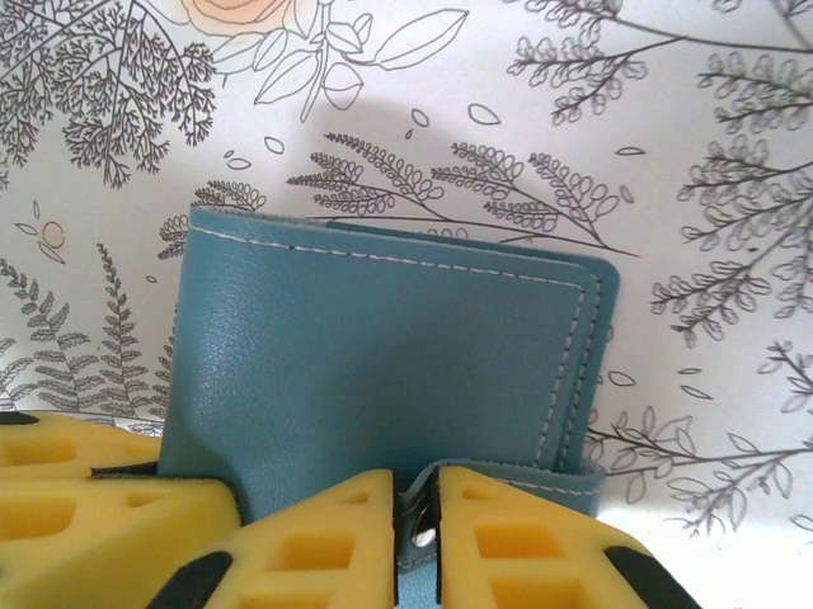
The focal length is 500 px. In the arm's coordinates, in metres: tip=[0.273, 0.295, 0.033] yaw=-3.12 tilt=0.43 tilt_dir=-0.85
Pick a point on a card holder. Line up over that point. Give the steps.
Card holder: pixel (382, 367)
Where the gripper would land: (441, 448)
Gap right in the image: about -0.005 m
Gap up in the image: about 0.024 m
Image right, in the arm's axes = (cos(yaw), sin(yaw)) = (cos(-3.12), sin(-3.12)) = (-1.000, -0.022)
Image up, in the arm's axes = (-sin(yaw), cos(yaw)) = (0.022, -1.000)
Move = gap right * image right + gap up * image up = -0.005 * (-1.000, -0.022) + 0.024 * (0.022, -1.000) = (0.006, -0.024) m
Target = tip + move = (0.273, 0.295) + (0.006, -0.024) = (0.279, 0.271) m
Distance to move = sqrt(0.006^2 + (-0.024)^2) = 0.025 m
Lined up to begin with (within 0.02 m)? 0.025 >= 0.02, so no
